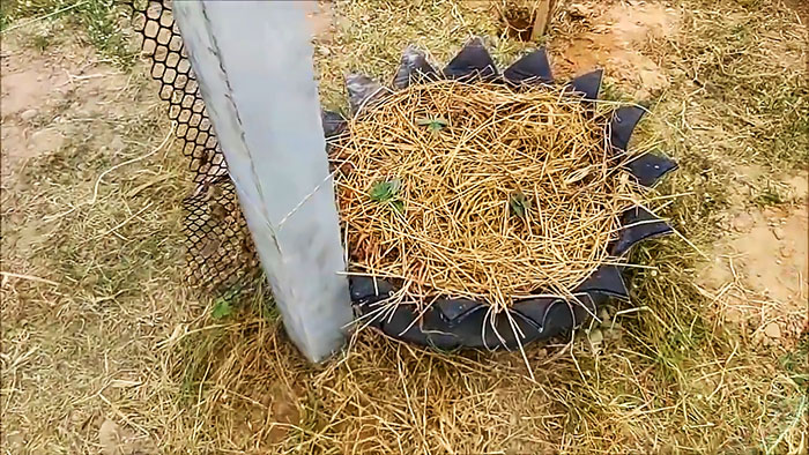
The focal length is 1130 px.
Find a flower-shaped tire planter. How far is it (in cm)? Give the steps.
Location: (520, 312)
Edges: (489, 347), (534, 52)
Span in the image = sqrt((534 - 489)^2 + (347 - 52)^2) = 298 px
Actual span ≈ 54.0 cm
Distance = focal length * actual span / span in the image = 1130 * 54.0 / 298 = 204.8 cm
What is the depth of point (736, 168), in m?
2.529
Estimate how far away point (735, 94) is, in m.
2.695
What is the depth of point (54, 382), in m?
2.204
